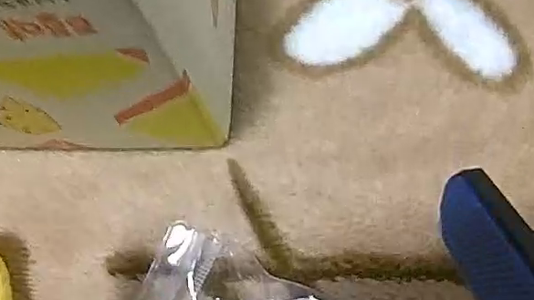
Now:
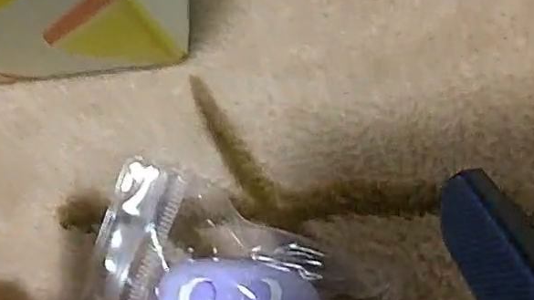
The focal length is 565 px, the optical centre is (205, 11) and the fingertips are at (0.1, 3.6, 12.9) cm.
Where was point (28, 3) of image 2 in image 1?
[113, 92]
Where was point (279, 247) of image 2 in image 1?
[293, 299]
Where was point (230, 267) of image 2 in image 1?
out of view
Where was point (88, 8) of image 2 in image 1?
[158, 100]
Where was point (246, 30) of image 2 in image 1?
[277, 125]
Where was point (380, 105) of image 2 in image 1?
[381, 192]
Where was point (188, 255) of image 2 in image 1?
out of view
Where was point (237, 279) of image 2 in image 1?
out of view
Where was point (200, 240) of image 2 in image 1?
[227, 291]
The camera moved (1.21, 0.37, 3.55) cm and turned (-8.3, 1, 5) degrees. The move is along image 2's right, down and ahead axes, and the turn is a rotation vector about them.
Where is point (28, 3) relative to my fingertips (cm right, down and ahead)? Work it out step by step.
In image 1: (113, 92)
Lens distortion: small
Without the rotation = (113, 92) rotated by (8.3, -1, -5) degrees = (108, 18)
Parallax in x = 108 − 28 = 80 px
Pixels from centre = 108 − 205 = -97 px
Depth = (focal length × move right − pixels from centre × move ahead) / parallax = (565 × 1.21 − (-97) × 3.55) / 80 = (683.65 − (-344.35)) / 80 = 1028 / 80 = 12.8 cm
Right of the camera ≈ -4.2 cm
Down from the camera ≈ -0.2 cm
From the fingertips = (right, down, depth) − fingertips = (-4.2, -0.2, 12.8) − (0.1, 3.6, 12.9) = (-4.3, -3.8, -0.1) cm
Between the fingers? no
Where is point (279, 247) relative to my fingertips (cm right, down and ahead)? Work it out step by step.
In image 1: (293, 299)
Lens distortion: too large to triangulate
Depth ≈ 12.8 cm
Right of the camera ≈ 1.8 cm
Down from the camera ≈ 5.7 cm
From the fingertips = (right, down, depth) − fingertips = (1.8, 5.7, 12.8) − (0.1, 3.6, 12.9) = (1.7, 2.1, -0.1) cm
Between the fingers? no
